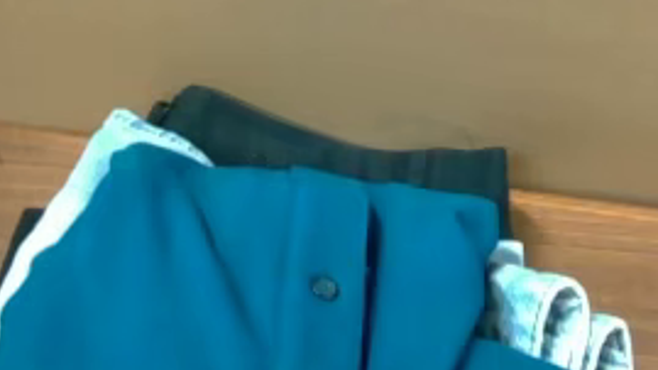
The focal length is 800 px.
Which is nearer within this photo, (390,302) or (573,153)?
(390,302)

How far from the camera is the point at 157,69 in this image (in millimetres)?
474

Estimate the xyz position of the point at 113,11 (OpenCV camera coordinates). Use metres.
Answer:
(-0.120, -0.097, 0.445)

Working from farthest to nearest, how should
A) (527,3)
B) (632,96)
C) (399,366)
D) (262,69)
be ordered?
(262,69) → (632,96) → (527,3) → (399,366)

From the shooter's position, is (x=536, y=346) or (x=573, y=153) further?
(x=573, y=153)

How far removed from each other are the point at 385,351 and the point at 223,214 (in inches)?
3.75

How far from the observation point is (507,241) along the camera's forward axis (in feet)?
1.29

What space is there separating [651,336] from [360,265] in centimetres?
19.2

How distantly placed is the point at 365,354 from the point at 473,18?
184mm

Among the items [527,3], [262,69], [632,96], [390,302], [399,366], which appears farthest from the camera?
[262,69]

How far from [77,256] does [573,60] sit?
0.860 feet

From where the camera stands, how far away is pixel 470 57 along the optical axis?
42.1 cm

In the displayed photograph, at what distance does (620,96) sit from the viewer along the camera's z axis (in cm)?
42.3

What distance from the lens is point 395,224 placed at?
0.34m

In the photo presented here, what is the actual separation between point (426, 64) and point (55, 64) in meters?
0.23

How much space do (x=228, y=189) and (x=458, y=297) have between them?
4.65 inches

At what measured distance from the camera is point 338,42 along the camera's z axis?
0.43 metres

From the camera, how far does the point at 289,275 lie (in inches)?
12.92

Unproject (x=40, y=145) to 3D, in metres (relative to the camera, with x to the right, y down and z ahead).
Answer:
(-0.190, -0.026, 0.528)

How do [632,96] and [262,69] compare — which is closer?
[632,96]

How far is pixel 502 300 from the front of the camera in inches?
13.10

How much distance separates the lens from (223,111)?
463 millimetres

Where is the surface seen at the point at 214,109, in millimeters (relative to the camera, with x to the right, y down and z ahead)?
(-66, -44, 462)
